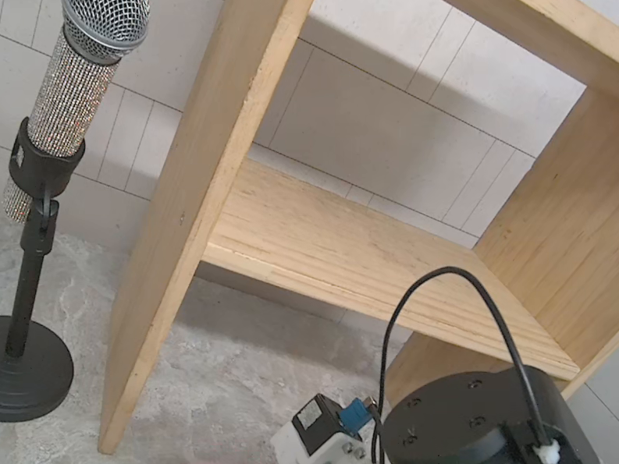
1. What is the distance between the spot at pixel column 267, row 0 and the spot at pixel column 307, row 341, measured point to point? [inches] Reply in plain English.
The distance from the spot at pixel column 267, row 0 to the spot at pixel column 307, row 341 is 17.6 in.
2. Estimate the distance from the camera to the spot at pixel column 378, row 8. [inches] Reply in plain English.
The distance between the camera and the spot at pixel column 378, row 8 comes out to 25.2 in.
3. quick q: the spot at pixel column 307, row 341 under 39 in from the cam?
Yes
4. Tell me how far into the scene the spot at pixel column 201, row 334 sits, measured from the camera. [inches] Reply in plain English.
The distance between the camera and the spot at pixel column 201, row 334 comes out to 23.1 in.
5. What depth does the camera see the spot at pixel column 267, row 0 at? [inches] Reply in plain English.
The range from the camera to the spot at pixel column 267, row 0 is 12.9 in.
6. How far away does the spot at pixel column 594, row 138 sit from the point where this was shot? [inches] Reply in plain English.
From where the picture was taken, the spot at pixel column 594, row 138 is about 22.0 in away.
7. Which sits in front relative to the camera, the spot at pixel column 218, row 150 or the spot at pixel column 293, row 339? Reply in plain English.
Comparing the spot at pixel column 218, row 150 and the spot at pixel column 293, row 339, the smaller distance from the camera belongs to the spot at pixel column 218, row 150.
8. how far between the spot at pixel column 594, row 138 and the spot at pixel column 293, row 339
[inches] Reply in plain English.
Between the spot at pixel column 594, row 138 and the spot at pixel column 293, row 339, the distance is 15.1 in.
